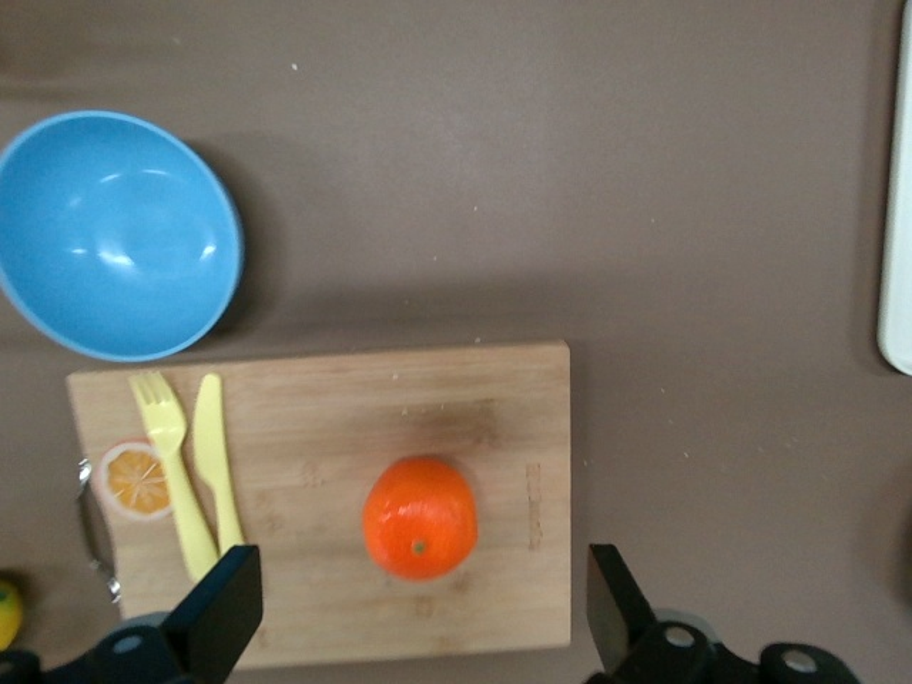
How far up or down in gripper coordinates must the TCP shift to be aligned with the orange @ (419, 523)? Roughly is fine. 6 cm down
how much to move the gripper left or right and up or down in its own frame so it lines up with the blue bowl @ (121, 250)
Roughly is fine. 20 cm left; 11 cm up
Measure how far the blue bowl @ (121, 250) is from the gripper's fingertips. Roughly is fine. approximately 29 cm
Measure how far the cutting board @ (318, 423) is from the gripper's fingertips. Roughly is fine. approximately 22 cm
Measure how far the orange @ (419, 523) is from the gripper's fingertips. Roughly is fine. approximately 17 cm
